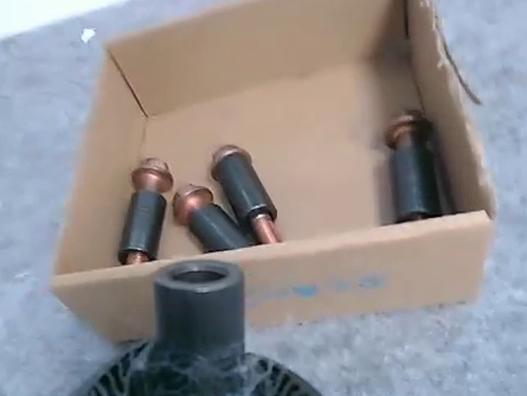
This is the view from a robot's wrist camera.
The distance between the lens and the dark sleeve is 4 in.
